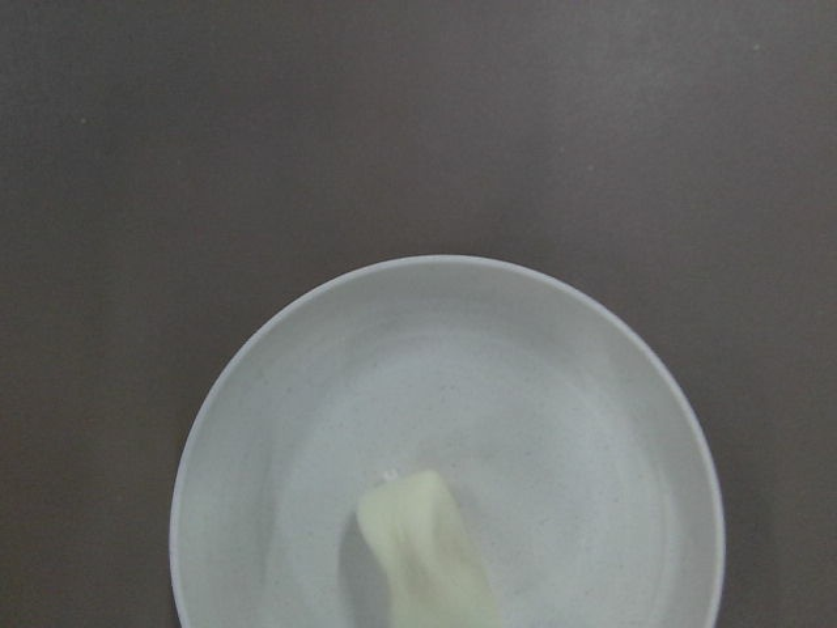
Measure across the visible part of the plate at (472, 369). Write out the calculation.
Actual size ≈ 18.2 cm
Opposite edges: (187, 442), (705, 442)
Apparent size = 705 - 187 = 518 px
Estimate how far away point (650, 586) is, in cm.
22.2
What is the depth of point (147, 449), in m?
0.25
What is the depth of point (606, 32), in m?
0.26
